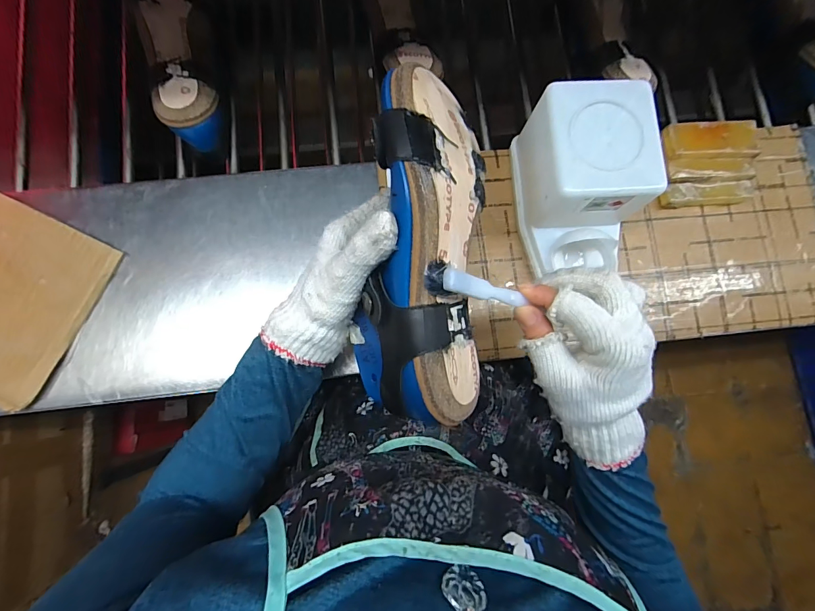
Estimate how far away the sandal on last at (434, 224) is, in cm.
25.2
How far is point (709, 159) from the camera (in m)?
0.393
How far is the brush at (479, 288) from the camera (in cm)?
24.0
